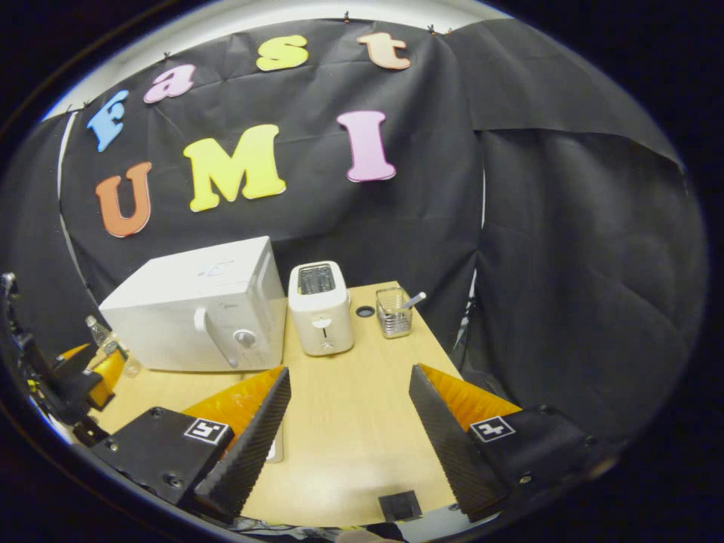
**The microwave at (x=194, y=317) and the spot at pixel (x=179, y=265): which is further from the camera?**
spot at pixel (x=179, y=265)

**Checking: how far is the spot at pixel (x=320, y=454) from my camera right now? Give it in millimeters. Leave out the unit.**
291

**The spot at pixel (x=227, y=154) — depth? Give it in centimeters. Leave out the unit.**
64.8

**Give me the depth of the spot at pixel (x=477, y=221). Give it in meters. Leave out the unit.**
0.919

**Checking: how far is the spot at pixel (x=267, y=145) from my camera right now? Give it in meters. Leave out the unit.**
0.681

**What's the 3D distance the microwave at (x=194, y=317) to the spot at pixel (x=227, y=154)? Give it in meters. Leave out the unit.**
0.654

